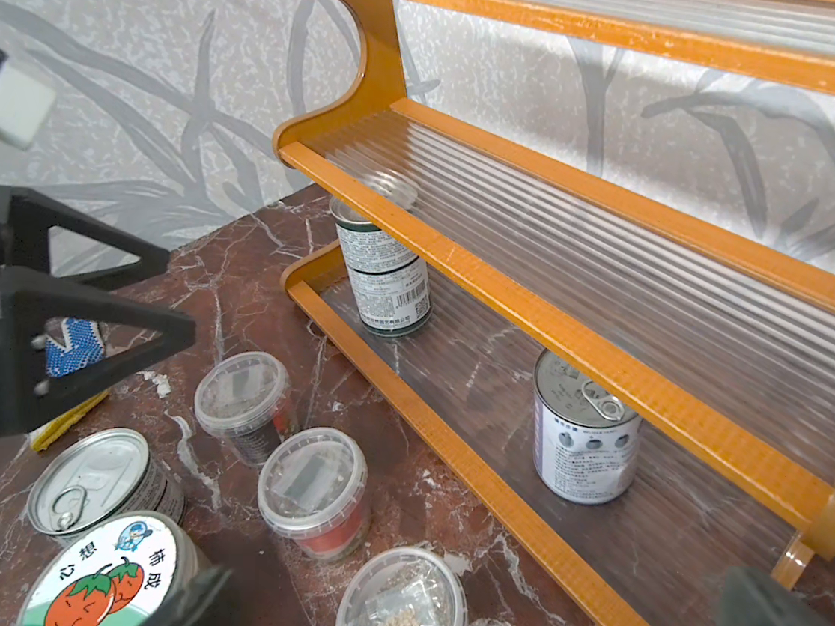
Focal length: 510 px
Report fingertip-to-silver labelled tin can near (586, 425) range. Answer in a sentence.
Answer:
The distance separating the silver labelled tin can near (586, 425) from the fingertips is 0.221 m.
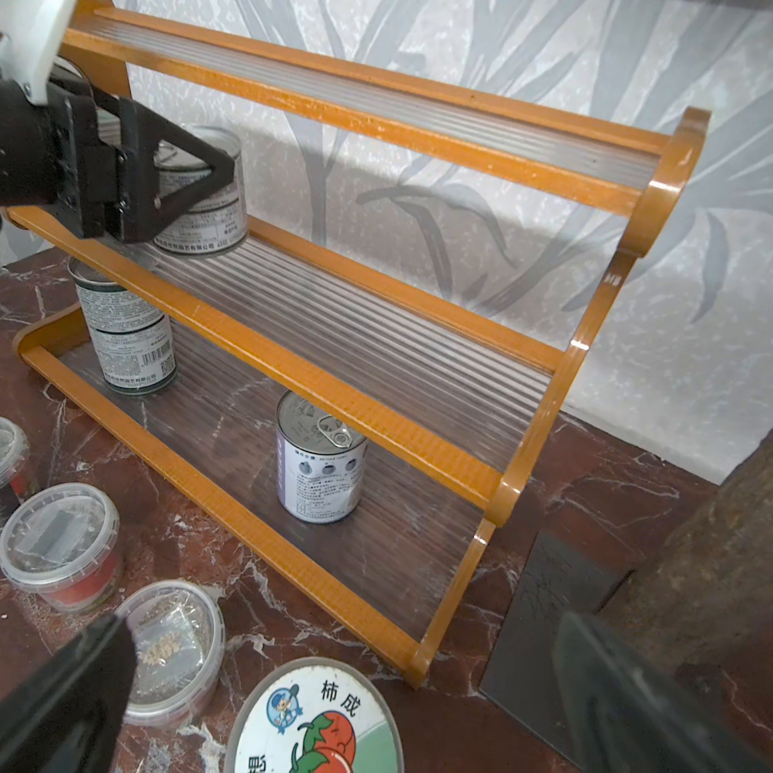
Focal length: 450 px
Report fingertip-to-bottom tier near (386, 566) range. Answer in a sentence.
Answer:
The distance separating the bottom tier near (386, 566) from the fingertips is 0.284 m.
